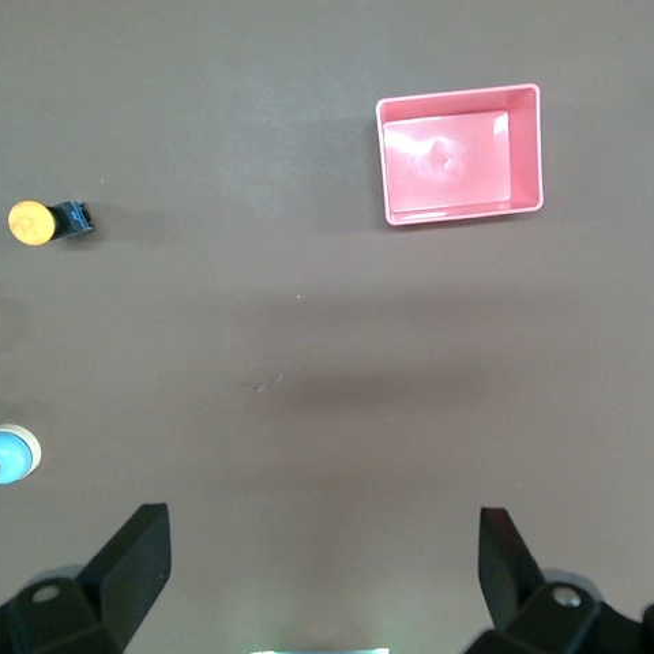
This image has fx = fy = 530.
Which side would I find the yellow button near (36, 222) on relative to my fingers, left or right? It's left for the yellow button near (36, 222).
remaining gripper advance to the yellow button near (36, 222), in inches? About 12.6in along the axis.
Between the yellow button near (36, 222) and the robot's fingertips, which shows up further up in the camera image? The yellow button near (36, 222) is further up in the camera image.
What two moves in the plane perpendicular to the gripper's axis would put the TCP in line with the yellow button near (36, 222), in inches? Shift 11.0in left and 4.7in up.
